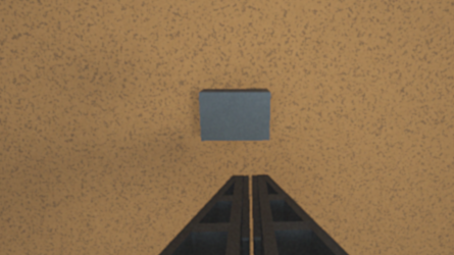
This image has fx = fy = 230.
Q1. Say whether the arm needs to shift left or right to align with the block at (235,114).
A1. The block at (235,114)? left.

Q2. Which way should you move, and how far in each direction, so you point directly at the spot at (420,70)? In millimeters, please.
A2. 154 mm right and 42 mm up in the tool frame.

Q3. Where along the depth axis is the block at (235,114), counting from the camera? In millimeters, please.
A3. Roughly 185 mm.

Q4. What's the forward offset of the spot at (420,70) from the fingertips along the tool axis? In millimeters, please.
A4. 121 mm along the approach axis.

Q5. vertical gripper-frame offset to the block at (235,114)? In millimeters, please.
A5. Target offset 9 mm up.

